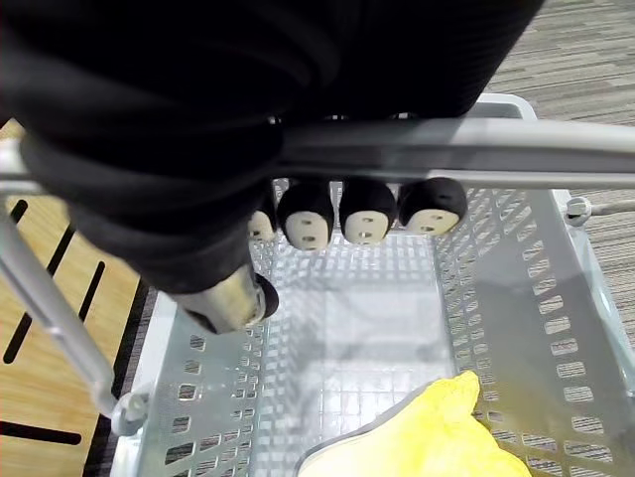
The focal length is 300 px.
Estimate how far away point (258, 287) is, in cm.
9.8
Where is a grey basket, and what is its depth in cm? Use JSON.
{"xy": [503, 298], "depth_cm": 24.5}
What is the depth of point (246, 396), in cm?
29.7
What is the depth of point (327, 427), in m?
0.316
